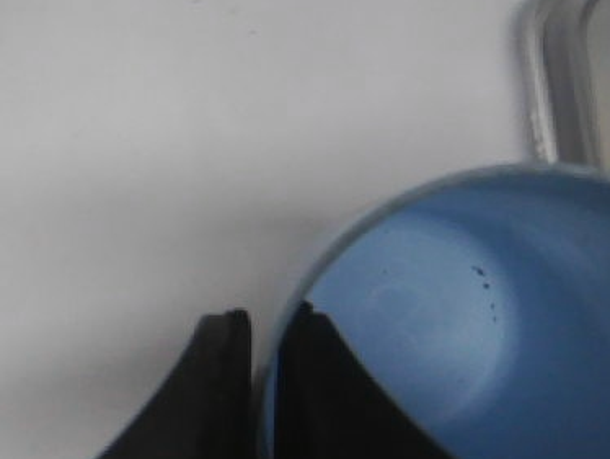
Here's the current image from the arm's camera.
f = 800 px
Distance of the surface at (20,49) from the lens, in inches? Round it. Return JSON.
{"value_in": 10}
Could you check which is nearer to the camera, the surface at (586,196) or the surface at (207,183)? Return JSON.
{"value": "surface at (586,196)"}
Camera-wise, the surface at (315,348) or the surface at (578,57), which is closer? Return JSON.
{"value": "surface at (315,348)"}
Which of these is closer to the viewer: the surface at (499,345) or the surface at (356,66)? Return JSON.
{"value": "surface at (499,345)"}
